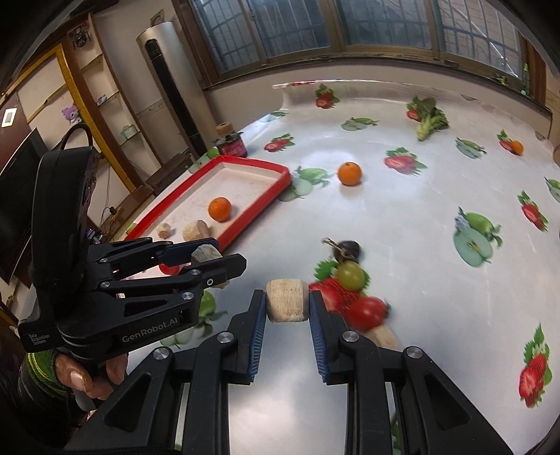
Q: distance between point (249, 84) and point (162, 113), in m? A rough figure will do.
0.98 m
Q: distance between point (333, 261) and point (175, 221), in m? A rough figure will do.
0.29 m
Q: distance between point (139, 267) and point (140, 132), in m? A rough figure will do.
2.08 m
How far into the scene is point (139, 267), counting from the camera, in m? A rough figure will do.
0.15 m.
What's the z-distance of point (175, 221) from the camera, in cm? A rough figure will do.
Point (175, 221) sits about 36 cm away.
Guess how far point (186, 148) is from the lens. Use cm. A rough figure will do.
Maybe 202 cm.
